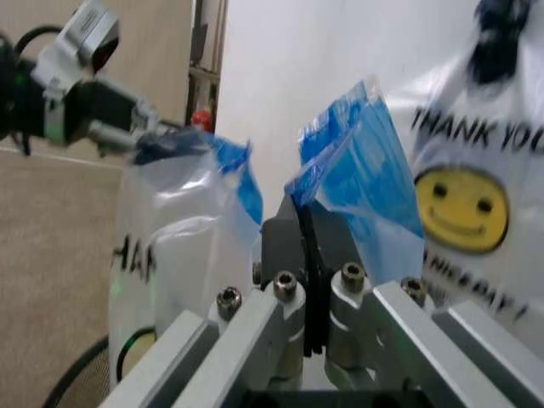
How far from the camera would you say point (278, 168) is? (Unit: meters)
0.709 m
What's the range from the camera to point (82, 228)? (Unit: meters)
1.088 m
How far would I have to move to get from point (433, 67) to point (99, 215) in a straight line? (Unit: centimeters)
130.2 cm
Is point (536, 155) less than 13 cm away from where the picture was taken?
no
